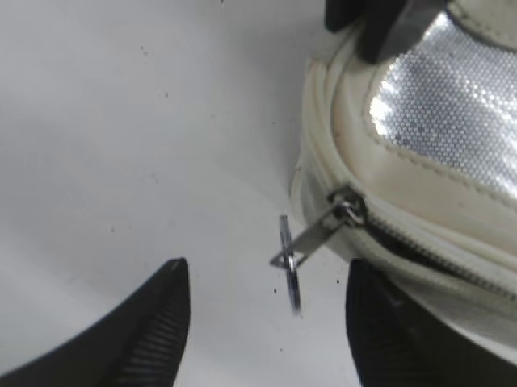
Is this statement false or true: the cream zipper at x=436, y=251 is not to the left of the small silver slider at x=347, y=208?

True.

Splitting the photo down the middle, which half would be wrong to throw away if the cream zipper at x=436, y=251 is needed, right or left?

Right.

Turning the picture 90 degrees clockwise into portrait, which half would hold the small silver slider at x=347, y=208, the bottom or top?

Bottom.

